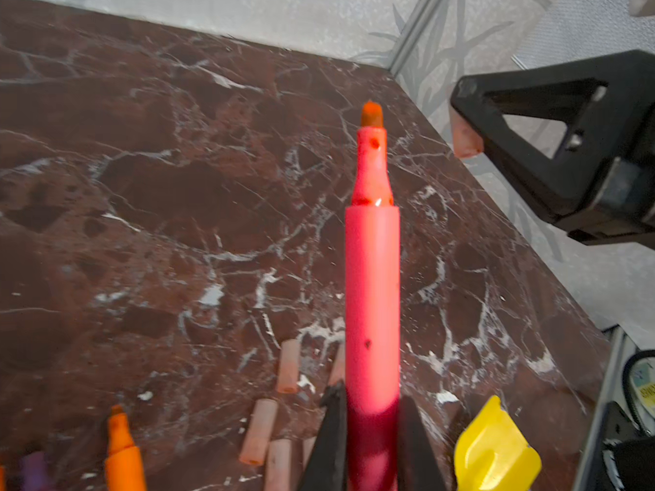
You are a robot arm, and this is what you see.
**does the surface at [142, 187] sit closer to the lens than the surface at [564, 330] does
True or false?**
true

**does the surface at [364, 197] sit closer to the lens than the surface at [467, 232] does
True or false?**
true

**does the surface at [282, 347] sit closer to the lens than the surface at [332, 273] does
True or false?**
true

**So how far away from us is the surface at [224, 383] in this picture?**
Roughly 25.8 cm.

